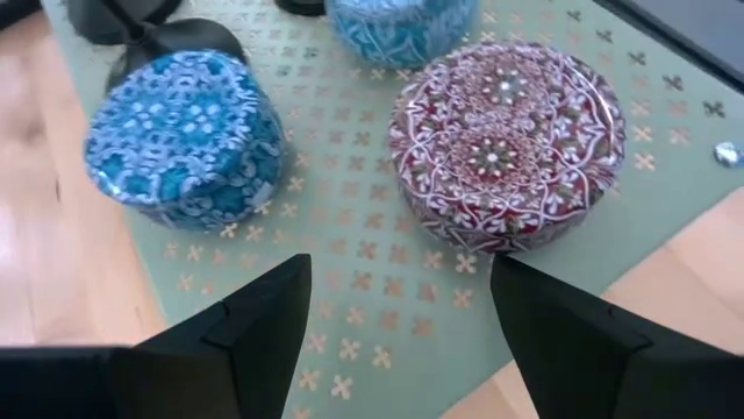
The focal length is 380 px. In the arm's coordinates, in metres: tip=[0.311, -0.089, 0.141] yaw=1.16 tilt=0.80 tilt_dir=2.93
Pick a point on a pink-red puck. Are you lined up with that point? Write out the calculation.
Pink-red puck: at (501, 147)
Where the gripper would land if it went straight down: (410, 279)
Offset right in the picture: about 0.027 m
Offset up in the picture: about 0.025 m
Picture right, in the arm's axes = (cos(yaw), sin(yaw)) = (cos(1.16), sin(1.16)) = (0.399, 0.917)
Picture up, in the arm's axes = (-sin(yaw), cos(yaw)) = (-0.917, 0.399)
Move = offset right * picture right + offset up * picture up = 0.027 * (0.399, 0.917) + 0.025 * (-0.917, 0.399) = (-0.012, 0.035) m
Target = tip + move = (0.311, -0.089) + (-0.012, 0.035) = (0.299, -0.054) m
Distance to move = sqrt((-0.012)^2 + 0.035^2) = 0.037 m
Lined up (within 0.02 m)? 0.037 >= 0.02, so no
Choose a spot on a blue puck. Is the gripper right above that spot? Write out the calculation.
Blue puck: at (185, 139)
Where the gripper would land if it went straight down: (410, 279)
Offset right in the picture: about -0.066 m
Offset up in the picture: about 0.038 m
Picture right, in the arm's axes = (cos(yaw), sin(yaw)) = (cos(1.16), sin(1.16)) = (0.399, 0.917)
Picture up, in the arm's axes = (-sin(yaw), cos(yaw)) = (-0.917, 0.399)
Move = offset right * picture right + offset up * picture up = -0.066 * (0.399, 0.917) + 0.038 * (-0.917, 0.399) = (-0.061, -0.045) m
Target = tip + move = (0.311, -0.089) + (-0.061, -0.045) = (0.250, -0.134) m
Distance to move = sqrt((-0.061)^2 + (-0.045)^2) = 0.076 m
Lined up (within 0.02 m)? 0.076 >= 0.02, so no
